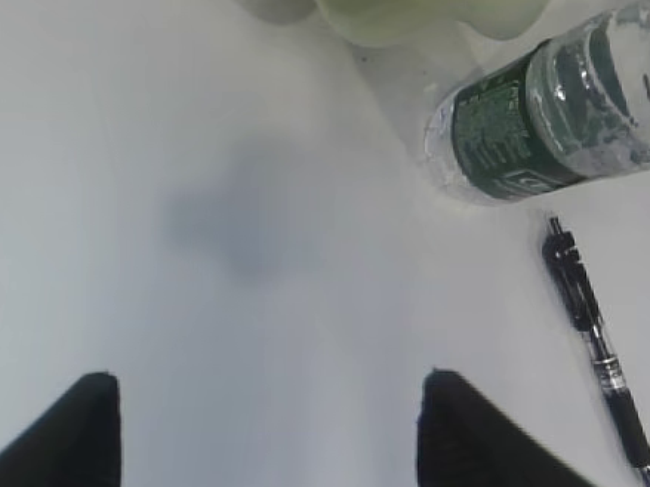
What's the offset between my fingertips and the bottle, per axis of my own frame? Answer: Go 120 mm right, 26 mm up and 153 mm forward.
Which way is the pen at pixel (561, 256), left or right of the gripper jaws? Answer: Right!
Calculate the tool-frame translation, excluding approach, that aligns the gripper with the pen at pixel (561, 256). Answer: To center the pen at pixel (561, 256) on the tool axis, the gripper moves 148 mm right and 69 mm down.
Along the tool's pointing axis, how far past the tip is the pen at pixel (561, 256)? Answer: 237 mm from the fingertips.
